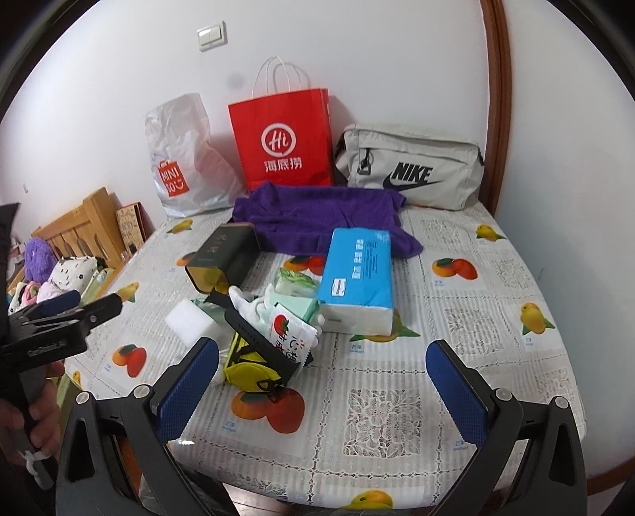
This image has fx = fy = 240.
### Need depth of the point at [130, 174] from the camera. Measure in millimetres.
686 millimetres

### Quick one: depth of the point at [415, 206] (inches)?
21.3 inches

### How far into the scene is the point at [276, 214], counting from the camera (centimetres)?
52.5 centimetres

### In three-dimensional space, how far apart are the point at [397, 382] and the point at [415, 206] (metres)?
0.429 metres

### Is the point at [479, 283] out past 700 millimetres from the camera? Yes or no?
No

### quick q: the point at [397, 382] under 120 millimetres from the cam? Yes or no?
No

